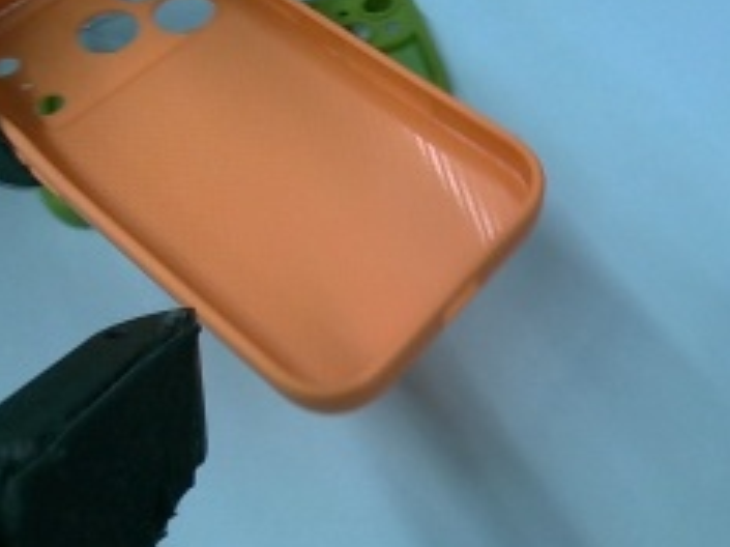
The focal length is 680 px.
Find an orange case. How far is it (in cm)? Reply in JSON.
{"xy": [243, 172], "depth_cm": 16.3}
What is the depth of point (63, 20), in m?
0.18
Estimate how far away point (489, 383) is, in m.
0.20
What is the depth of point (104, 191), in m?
0.16
